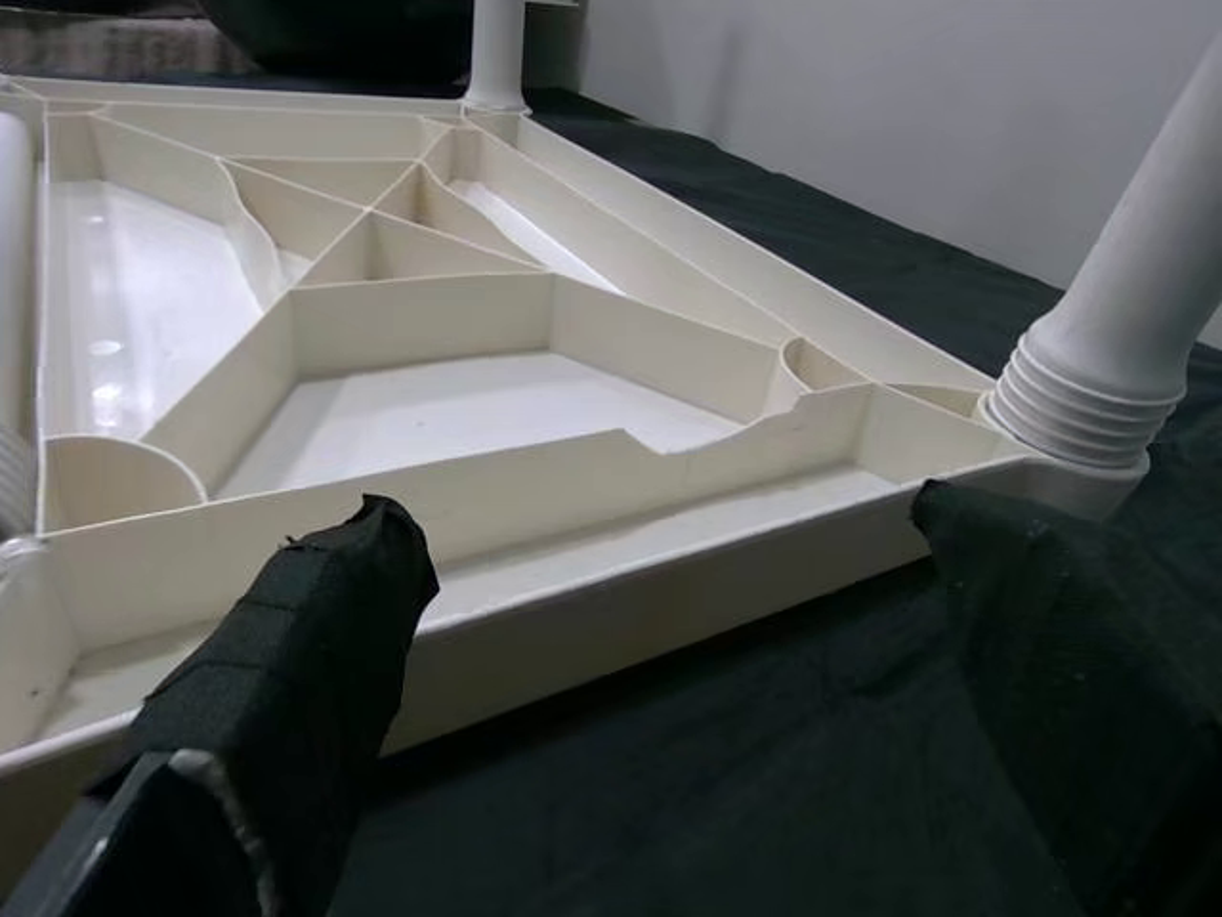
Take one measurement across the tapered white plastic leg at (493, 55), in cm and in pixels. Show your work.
Physical span ≈ 3.5 cm
Opposite edges: (472, 55), (522, 55)
Span in pixels = 522 − 472 = 50 px
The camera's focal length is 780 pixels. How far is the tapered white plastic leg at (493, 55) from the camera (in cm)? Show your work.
Distance = focal length × physical span / span in pixels = 780 × 3.5 / 50 = 54.6 cm
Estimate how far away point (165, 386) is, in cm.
25.3
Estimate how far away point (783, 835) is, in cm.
15.3
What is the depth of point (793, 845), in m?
0.15
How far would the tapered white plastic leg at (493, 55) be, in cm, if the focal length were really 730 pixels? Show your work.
Distance = focal length × physical span / span in pixels = 730 × 3.5 / 50 = 51.1 cm
